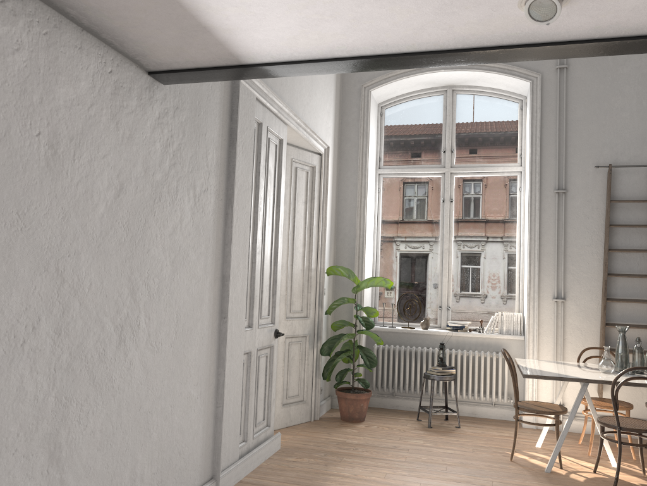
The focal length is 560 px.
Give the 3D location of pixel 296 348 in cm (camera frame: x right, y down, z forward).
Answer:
(-27, 102, 570)

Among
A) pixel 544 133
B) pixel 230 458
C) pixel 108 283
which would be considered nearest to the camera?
pixel 108 283

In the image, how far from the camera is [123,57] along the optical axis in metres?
2.66

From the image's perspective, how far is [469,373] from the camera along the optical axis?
6218 millimetres

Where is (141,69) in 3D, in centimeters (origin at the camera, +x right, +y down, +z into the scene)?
(-91, -89, 281)

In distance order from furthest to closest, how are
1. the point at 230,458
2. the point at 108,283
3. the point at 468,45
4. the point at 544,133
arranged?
the point at 544,133 → the point at 230,458 → the point at 108,283 → the point at 468,45

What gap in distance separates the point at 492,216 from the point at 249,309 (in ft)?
11.9

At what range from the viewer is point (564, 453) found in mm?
5020

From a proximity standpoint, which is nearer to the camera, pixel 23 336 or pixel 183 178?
pixel 23 336

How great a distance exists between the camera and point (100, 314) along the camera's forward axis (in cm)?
254

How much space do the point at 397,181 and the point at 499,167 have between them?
1.22 meters

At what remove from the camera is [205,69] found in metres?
2.76

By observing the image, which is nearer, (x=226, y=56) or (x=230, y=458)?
(x=226, y=56)

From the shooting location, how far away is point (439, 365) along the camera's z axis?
5995 mm

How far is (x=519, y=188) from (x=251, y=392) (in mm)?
4096

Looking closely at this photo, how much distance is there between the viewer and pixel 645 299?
5730 millimetres

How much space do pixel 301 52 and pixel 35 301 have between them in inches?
60.4

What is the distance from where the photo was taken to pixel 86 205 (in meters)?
2.44

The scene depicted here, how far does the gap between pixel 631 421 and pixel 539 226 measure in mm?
2294

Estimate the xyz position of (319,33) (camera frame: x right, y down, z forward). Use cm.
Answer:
(-2, -89, 234)

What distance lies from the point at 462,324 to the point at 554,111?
256cm

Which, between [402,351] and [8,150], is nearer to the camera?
[8,150]

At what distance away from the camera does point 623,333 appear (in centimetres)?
486
